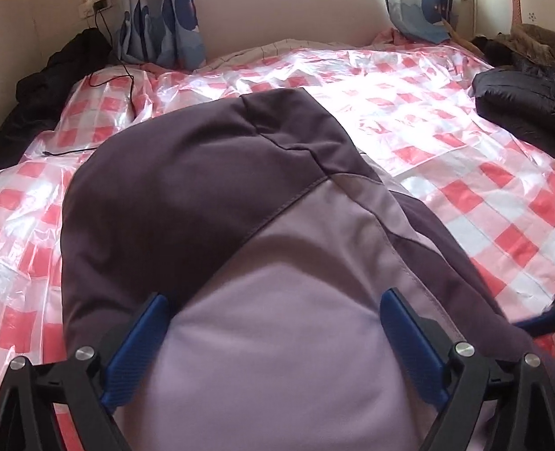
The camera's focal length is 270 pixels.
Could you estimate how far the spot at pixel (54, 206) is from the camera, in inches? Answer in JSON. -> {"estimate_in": 12.6}
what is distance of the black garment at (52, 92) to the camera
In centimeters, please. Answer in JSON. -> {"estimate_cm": 50.3}
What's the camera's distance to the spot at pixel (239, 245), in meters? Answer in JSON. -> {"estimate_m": 0.142}
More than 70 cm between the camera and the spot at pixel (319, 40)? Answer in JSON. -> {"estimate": true}
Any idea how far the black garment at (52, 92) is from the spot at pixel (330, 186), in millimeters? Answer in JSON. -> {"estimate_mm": 814}
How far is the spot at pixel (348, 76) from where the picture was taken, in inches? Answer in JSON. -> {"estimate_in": 33.0}
